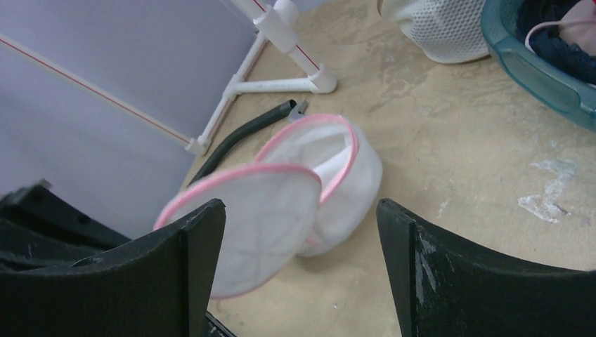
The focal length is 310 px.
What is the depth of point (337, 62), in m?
0.562
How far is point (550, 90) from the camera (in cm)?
22.2
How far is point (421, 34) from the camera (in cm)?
35.2
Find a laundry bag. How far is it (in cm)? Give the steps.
Location: (321, 143)
Endpoints: (298, 120), (351, 232)
Apparent span = sqrt((351 - 298)**2 + (232 - 120)**2) = 124 px
Physical span ~ 14.1 cm
Distance = focal length * physical span / apparent span = 310 * 14.1 / 124 = 35.2 cm
